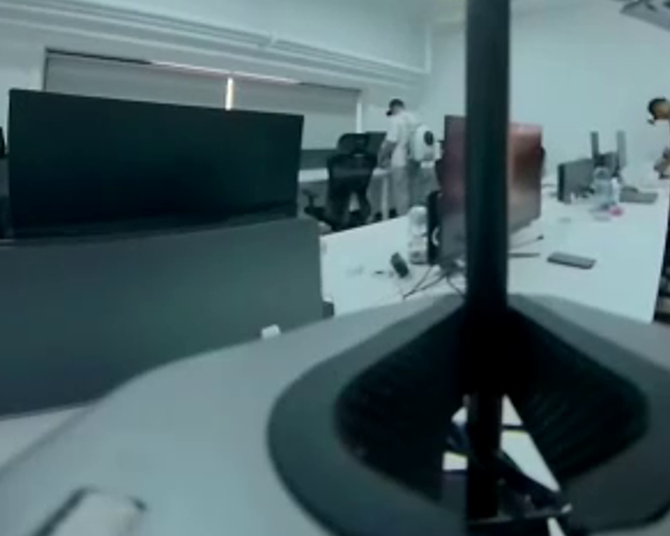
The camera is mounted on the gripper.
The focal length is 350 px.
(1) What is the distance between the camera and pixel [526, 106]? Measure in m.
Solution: ~3.573m
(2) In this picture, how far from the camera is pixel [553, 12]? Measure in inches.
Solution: ~113.8in
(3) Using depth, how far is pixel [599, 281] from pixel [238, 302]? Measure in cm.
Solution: ~91.1cm
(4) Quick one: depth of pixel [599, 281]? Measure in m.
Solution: ~0.826m
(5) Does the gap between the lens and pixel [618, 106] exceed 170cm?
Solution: yes
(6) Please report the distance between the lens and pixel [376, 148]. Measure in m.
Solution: ~3.492m
